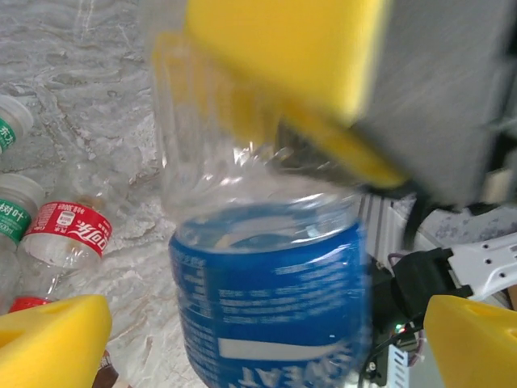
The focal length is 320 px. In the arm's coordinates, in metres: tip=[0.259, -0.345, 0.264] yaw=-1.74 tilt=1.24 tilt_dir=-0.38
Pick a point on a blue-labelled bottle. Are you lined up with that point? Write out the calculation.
Blue-labelled bottle: at (266, 307)
Going straight down, the gripper lands at: (266, 313)
Gap right in the picture ≈ -0.008 m
Gap up in the picture ≈ -0.003 m
Picture right, in the arm's axes = (cos(yaw), sin(yaw)) = (cos(-1.74), sin(-1.74)) = (-0.168, -0.986)
Picture up, in the arm's axes = (-sin(yaw), cos(yaw)) = (0.986, -0.168)
Move = gap right × picture right + gap up × picture up = -0.008 × (-0.168, -0.986) + (-0.003) × (0.986, -0.168) = (-0.002, 0.008) m
New position = tip + move = (0.259, -0.345) + (-0.002, 0.008) = (0.257, -0.337) m
Length of the move = √((-0.002)² + 0.008²) = 0.008 m
Lined up (within 0.02 m)? 0.008 < 0.02, so yes
